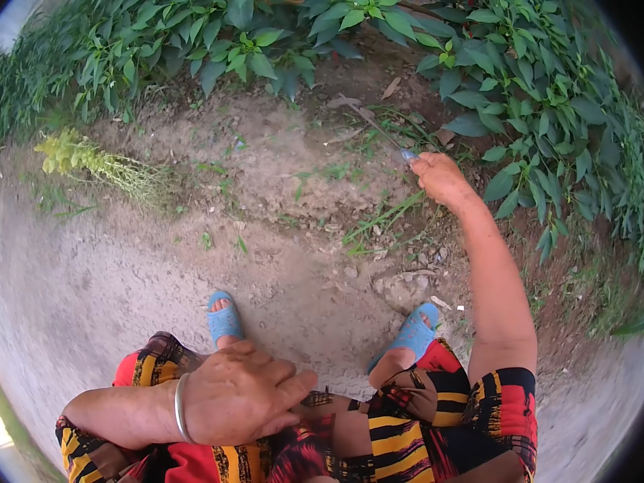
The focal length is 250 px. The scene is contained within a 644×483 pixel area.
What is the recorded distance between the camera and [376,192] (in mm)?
502

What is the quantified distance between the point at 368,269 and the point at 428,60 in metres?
0.454

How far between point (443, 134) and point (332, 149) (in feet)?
0.847

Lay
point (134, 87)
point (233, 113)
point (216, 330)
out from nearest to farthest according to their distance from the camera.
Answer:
point (134, 87), point (233, 113), point (216, 330)

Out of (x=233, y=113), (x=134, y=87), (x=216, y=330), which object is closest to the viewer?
(x=134, y=87)

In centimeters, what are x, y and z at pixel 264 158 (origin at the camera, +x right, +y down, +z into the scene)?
(-11.8, -17.4, 49.3)

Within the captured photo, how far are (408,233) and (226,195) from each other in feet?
1.430

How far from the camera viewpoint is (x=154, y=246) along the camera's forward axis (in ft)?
2.010

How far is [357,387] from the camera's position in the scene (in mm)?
591

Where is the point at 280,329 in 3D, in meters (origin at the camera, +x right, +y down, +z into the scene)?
(-0.105, 0.225, 0.601)

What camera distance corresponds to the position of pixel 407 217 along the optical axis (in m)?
0.528

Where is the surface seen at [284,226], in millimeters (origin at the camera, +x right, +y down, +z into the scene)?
(-87, -34, 580)

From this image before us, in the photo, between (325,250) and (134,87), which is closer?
(134,87)

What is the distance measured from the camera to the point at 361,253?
0.567 m

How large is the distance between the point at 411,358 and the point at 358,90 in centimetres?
64.4

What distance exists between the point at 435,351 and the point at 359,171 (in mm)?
355

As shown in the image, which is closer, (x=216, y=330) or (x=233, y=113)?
(x=233, y=113)

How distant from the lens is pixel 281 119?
19.28 inches

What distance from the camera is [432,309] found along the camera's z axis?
1.831ft

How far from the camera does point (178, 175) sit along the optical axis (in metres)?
0.523

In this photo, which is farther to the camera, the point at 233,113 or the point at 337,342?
the point at 337,342

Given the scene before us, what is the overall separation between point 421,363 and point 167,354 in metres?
0.382

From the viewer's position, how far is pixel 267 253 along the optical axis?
23.62 inches
